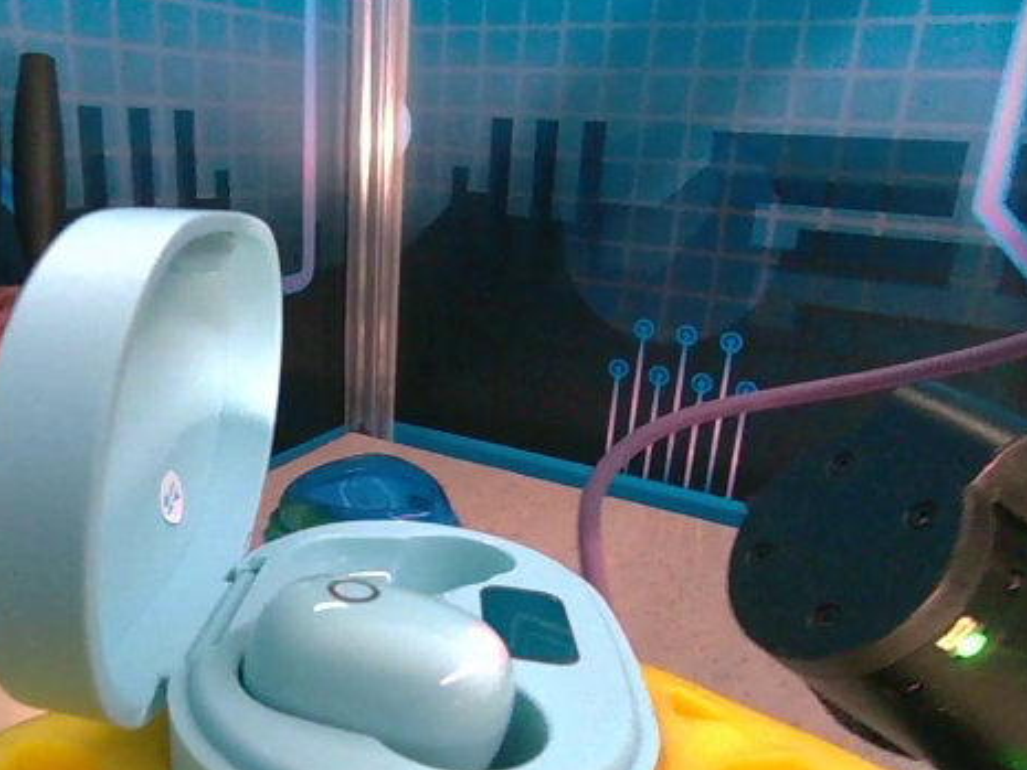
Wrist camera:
Would the pale blue charging case at x=120, y=579 be right of centre in a horizontally flipped copy of this image?
Yes.
Tracing a straight line with your finger from the earbud at x=365, y=656 toward the lid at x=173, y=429, do you move left or right?
Left.
Which vertical edge of the frame is not the closest one to the lid, left or right?
Right.
If you kept only the pixel columns with index above width / 2, would the part of the pale blue charging case at x=120, y=579 still be visible?
No.
If a horizontal line sweeps down the photo from its top edge, which would it touch first, the earbud at x=365, y=656 or the lid?
The lid.
